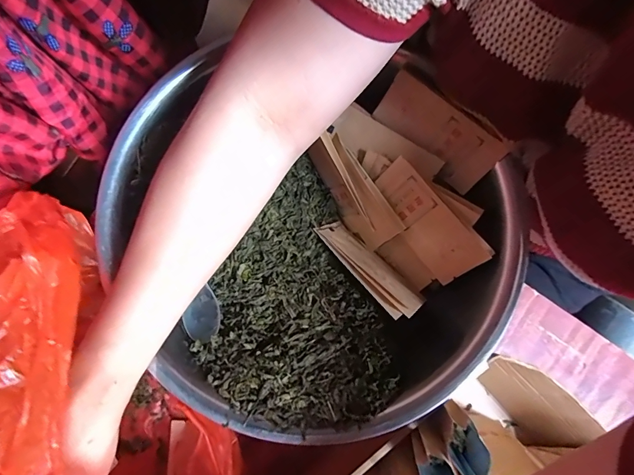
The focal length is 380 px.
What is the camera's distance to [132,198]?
0.31 meters

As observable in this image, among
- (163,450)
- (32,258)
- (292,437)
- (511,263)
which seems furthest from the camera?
(163,450)

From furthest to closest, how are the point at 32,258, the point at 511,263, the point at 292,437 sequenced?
the point at 511,263 → the point at 292,437 → the point at 32,258

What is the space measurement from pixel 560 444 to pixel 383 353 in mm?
196

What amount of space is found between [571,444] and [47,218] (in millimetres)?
469

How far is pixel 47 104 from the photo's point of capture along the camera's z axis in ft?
1.06

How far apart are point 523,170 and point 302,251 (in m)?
0.19

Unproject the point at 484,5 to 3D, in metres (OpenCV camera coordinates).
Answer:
(0.092, -0.128, 0.221)

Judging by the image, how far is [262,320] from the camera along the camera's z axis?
328mm

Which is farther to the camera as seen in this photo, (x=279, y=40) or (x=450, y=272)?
(x=450, y=272)

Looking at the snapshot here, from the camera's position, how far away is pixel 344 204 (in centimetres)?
38.1

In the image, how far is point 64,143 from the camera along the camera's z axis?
14.05 inches

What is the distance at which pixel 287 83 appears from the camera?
0.23m

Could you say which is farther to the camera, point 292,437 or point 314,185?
point 314,185

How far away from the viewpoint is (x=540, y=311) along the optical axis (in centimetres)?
41.7

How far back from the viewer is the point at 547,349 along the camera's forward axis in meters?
0.41

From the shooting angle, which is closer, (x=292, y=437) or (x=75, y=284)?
(x=75, y=284)

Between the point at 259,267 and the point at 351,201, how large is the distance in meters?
0.11

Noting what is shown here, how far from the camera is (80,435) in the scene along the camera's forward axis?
23.9 centimetres

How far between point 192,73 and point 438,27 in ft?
0.65

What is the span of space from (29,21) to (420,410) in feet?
1.41

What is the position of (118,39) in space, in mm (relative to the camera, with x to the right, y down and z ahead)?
(-175, -175, 325)

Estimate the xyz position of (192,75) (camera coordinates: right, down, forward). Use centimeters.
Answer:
(-10.9, -14.1, 32.6)
